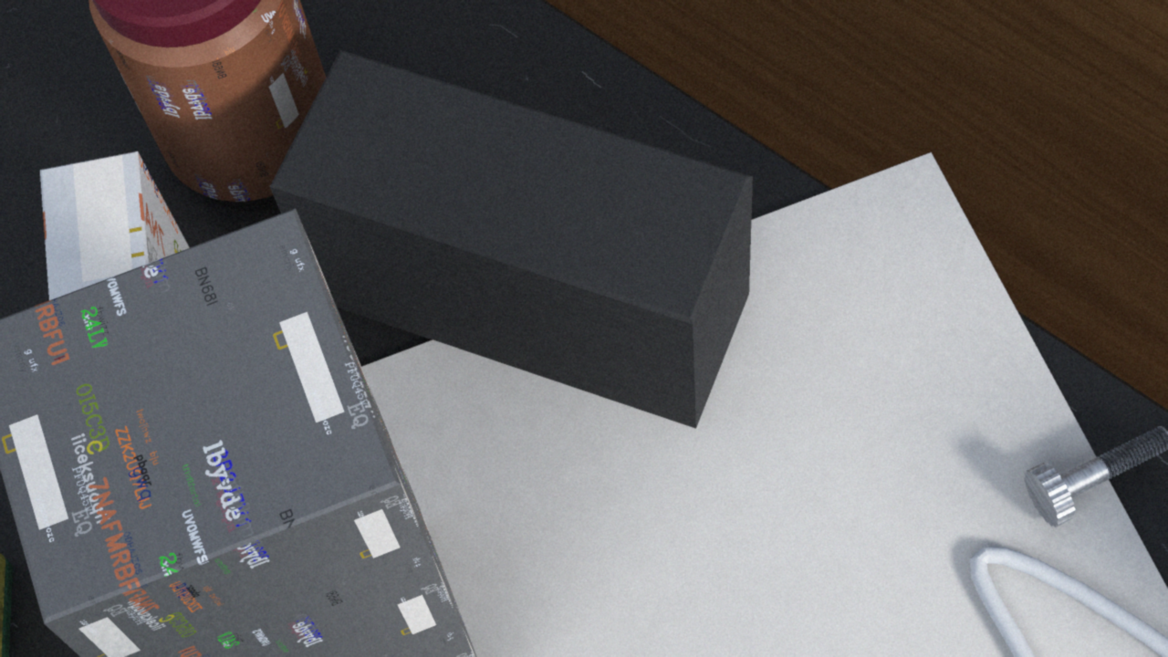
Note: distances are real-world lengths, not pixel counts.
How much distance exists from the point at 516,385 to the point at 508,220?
83 millimetres

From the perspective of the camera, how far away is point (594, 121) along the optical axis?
26.79 inches

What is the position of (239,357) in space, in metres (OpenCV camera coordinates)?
(-0.073, 0.006, 0.418)

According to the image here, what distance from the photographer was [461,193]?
0.58 meters

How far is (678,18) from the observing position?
4.697 feet

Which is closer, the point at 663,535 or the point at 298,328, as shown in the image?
the point at 298,328

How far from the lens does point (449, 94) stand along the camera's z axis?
1.938 feet

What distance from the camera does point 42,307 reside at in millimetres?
426

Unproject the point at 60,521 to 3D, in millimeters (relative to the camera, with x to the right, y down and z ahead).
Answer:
(-108, 40, 405)

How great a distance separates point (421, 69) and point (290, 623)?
29.2cm

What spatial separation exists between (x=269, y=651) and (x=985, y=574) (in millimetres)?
239

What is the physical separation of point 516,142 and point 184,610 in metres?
0.21

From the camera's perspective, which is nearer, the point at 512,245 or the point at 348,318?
the point at 512,245

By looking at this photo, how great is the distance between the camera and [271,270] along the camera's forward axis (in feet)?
1.40

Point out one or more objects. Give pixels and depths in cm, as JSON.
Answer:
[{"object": "bolt", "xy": [1088, 475], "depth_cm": 59.8}]

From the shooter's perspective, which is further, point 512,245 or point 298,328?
point 512,245

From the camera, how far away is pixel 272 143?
2.112ft

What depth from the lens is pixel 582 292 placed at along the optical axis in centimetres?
56.4
